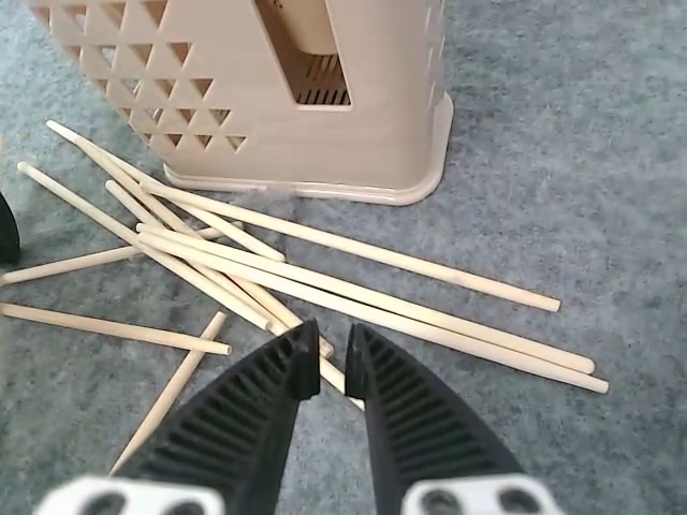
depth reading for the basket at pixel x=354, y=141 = 19 cm
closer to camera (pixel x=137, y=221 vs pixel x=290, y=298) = pixel x=290, y=298
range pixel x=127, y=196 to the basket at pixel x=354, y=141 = 13 cm
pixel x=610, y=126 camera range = 21 cm
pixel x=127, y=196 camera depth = 24 cm
